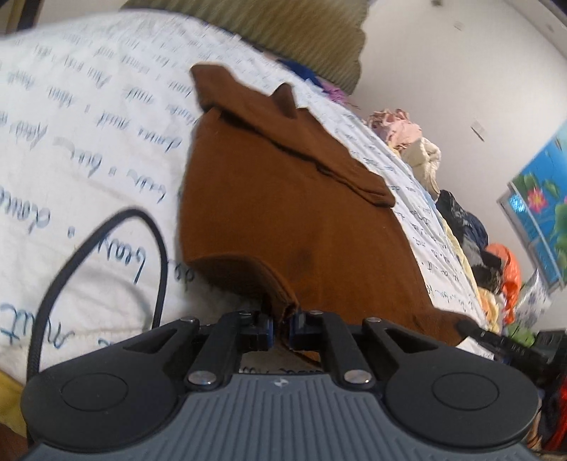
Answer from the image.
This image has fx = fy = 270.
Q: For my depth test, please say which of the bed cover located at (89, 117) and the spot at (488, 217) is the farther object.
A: the spot at (488, 217)
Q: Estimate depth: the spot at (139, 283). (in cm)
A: 14 centimetres
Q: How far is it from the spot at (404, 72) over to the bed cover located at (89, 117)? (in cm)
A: 265 centimetres
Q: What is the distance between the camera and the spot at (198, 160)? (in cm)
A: 23 centimetres
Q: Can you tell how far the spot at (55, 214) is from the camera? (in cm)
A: 12 centimetres
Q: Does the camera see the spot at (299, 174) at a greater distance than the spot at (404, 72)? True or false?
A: false
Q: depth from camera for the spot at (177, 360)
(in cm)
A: 7 centimetres
